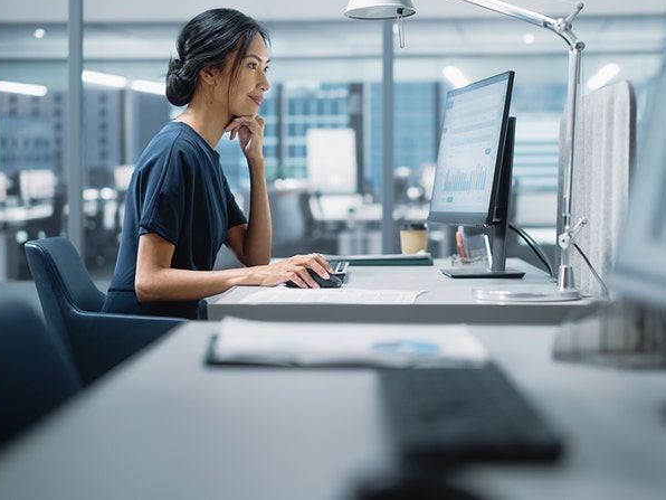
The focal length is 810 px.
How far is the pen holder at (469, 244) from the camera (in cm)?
237.5
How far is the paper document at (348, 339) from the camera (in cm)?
101.9
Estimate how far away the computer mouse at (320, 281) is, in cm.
183.2
